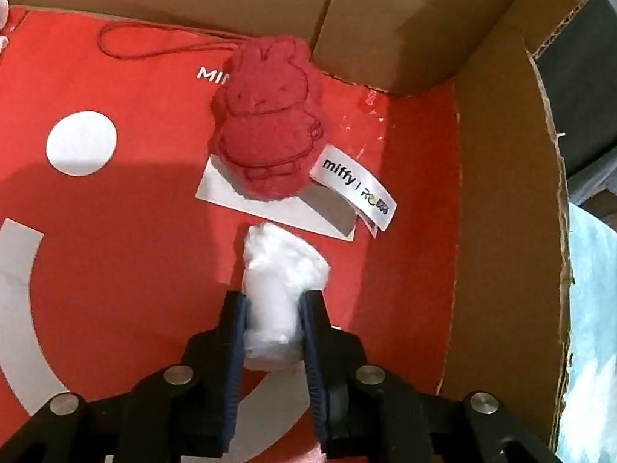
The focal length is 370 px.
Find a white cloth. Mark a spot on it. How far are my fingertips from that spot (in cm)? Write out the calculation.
Where the fingertips would meet: pixel (273, 311), depth ~ 12.9 cm
White cloth: pixel (281, 268), depth ~ 12.1 cm
Forward = object depth - fingertip depth = 12.1 - 12.9 = -0.8 cm
Right of the fingertips ~ 0.3 cm
Down from the fingertips ~ -1.7 cm
Distance = sqrt(forward**2 + right**2 + down**2) = sqrt((-0.8)**2 + 0.3**2 + (-1.7)**2) = 1.9 cm
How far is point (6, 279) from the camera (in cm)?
11.4
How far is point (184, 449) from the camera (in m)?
0.064
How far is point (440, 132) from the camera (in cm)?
14.7
